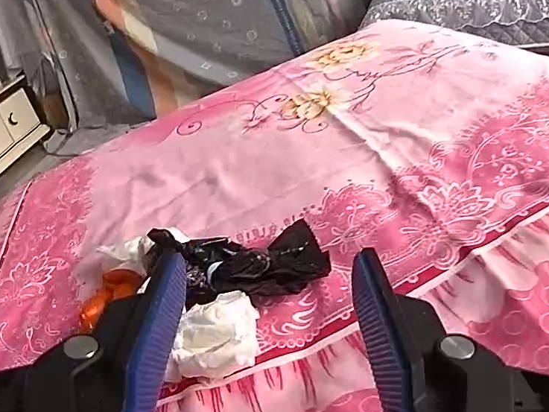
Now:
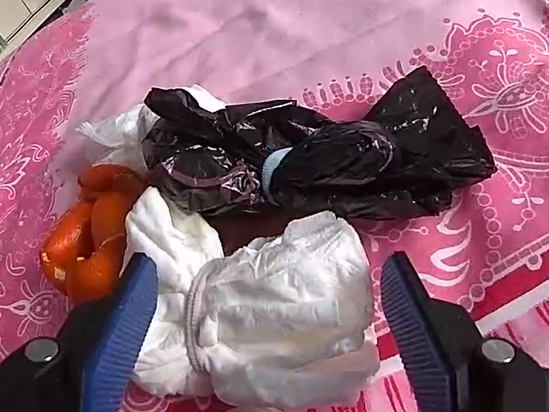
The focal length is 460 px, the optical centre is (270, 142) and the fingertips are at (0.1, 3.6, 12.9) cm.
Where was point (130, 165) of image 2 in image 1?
[135, 270]
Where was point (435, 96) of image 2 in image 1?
[307, 235]
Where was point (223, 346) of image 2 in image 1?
[184, 349]
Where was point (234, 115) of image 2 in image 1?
[194, 244]
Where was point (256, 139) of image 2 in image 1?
[204, 256]
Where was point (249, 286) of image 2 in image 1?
[197, 318]
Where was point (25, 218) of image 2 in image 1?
[57, 303]
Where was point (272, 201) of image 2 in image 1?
[212, 288]
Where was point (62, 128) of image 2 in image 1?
[78, 249]
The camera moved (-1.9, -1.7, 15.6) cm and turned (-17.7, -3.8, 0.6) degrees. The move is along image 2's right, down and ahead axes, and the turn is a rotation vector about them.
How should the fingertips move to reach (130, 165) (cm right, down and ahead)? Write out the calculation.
Same point in image 1: (135, 270)
Lens distortion: too large to triangulate
Estimated depth ~ 19.6 cm
Right of the camera ~ -6.2 cm
Down from the camera ~ 1.0 cm
Offset = (right, down, depth) - fingertips = (-6.2, 1.0, 19.6) - (0.1, 3.6, 12.9) = (-6.3, -2.6, 6.7) cm
Between the fingers? no
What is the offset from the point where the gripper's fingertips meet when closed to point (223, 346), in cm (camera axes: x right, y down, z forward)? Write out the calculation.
Same point in image 1: (184, 349)
Lens distortion: too large to triangulate
Estimated depth ~ 11.7 cm
Right of the camera ~ -1.3 cm
Down from the camera ~ 5.6 cm
Offset = (right, down, depth) - fingertips = (-1.3, 5.6, 11.7) - (0.1, 3.6, 12.9) = (-1.4, 2.0, -1.2) cm
Between the fingers? maybe
